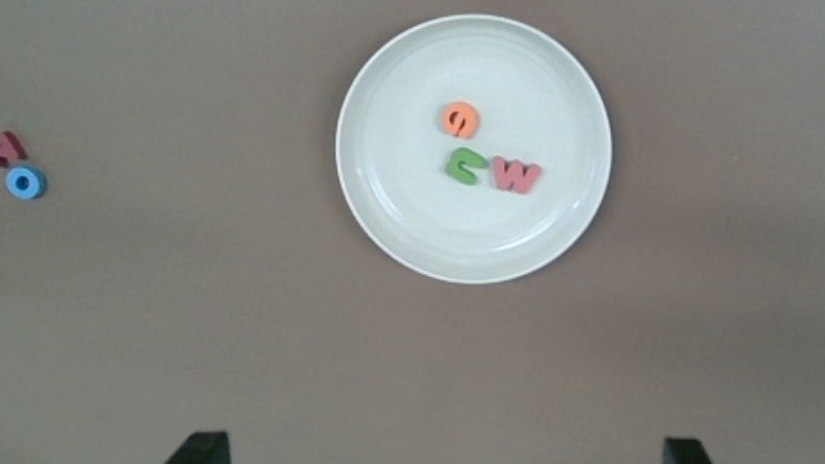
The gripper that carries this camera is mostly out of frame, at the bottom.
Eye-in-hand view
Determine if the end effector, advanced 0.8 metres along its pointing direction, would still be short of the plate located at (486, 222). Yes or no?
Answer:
no
